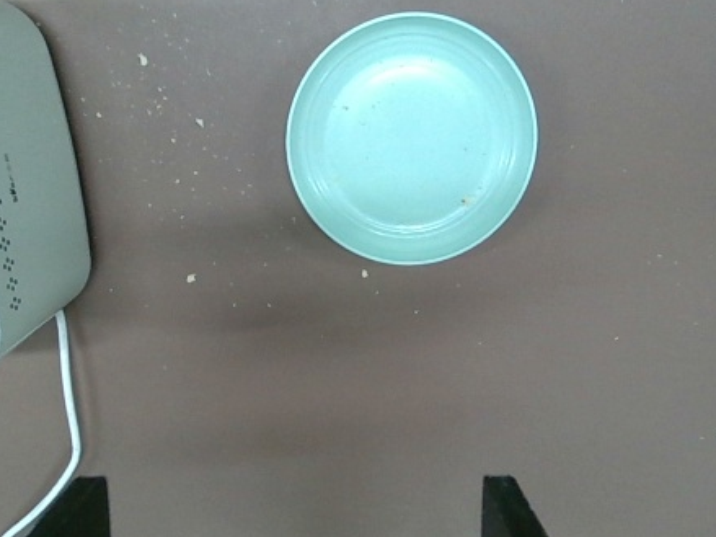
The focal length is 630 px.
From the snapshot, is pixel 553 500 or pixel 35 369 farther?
pixel 553 500

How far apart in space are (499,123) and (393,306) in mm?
180

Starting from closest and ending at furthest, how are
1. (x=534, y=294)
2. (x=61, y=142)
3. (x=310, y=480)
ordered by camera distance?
(x=61, y=142), (x=534, y=294), (x=310, y=480)

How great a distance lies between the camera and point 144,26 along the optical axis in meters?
0.487

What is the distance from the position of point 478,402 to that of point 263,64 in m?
0.356

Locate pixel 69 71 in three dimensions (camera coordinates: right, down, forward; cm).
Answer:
(-23.3, -15.9, 49.5)

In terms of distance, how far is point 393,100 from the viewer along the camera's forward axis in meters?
0.507

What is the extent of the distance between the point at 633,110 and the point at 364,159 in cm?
22.5

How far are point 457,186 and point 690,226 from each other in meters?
0.208

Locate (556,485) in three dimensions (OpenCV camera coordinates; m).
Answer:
(0.193, 0.210, 0.623)

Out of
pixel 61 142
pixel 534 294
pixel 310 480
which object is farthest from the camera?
pixel 310 480

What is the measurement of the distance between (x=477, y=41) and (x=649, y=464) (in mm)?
432

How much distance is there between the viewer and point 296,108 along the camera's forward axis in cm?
49.3

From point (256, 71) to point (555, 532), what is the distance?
524 mm

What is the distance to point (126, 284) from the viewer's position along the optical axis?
0.550 meters

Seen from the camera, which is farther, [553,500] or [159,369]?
[553,500]

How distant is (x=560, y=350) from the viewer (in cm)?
58.1

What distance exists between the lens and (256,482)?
2.009ft

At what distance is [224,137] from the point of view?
0.515m

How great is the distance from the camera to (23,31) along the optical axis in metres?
0.445

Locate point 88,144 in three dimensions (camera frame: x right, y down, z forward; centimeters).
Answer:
(-22.3, -10.3, 51.3)

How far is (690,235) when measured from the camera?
0.554 meters

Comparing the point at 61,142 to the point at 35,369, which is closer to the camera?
the point at 61,142
